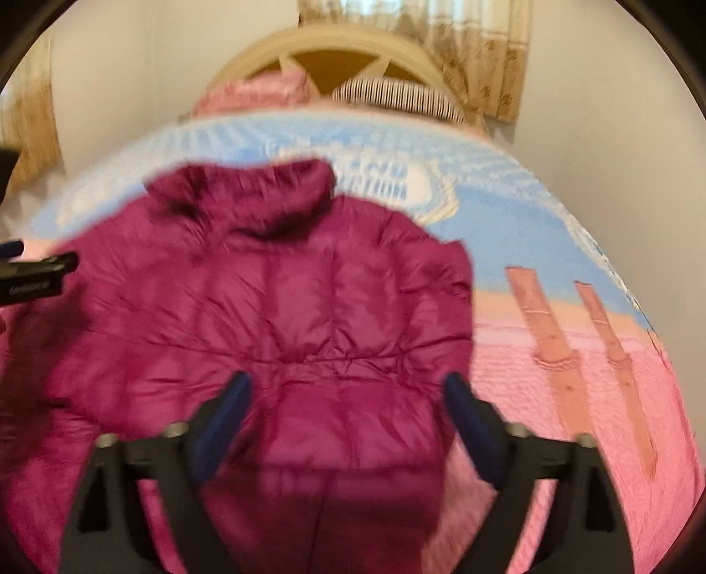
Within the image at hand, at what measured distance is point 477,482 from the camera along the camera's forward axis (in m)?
0.116

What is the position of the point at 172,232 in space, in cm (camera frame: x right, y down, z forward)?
(-17.5, -7.0, 22.7)

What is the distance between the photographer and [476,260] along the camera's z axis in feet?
0.888

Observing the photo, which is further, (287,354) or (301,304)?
(301,304)

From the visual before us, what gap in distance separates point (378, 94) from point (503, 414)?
137.8 cm

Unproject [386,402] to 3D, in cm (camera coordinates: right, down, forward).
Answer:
(2.0, 4.9, 12.4)

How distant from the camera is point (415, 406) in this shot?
124 millimetres

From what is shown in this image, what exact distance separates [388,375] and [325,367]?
0.034m

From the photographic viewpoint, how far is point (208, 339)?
0.475 ft

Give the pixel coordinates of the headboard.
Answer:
[336, 49]

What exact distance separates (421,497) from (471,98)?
1.748 metres

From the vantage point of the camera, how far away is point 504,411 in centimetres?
15.0

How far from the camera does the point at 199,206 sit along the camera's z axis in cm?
23.5

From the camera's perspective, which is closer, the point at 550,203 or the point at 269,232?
the point at 269,232

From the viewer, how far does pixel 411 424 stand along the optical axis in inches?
4.62

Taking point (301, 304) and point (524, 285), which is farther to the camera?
point (524, 285)

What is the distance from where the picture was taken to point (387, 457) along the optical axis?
10.7 cm

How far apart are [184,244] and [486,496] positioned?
30.9cm
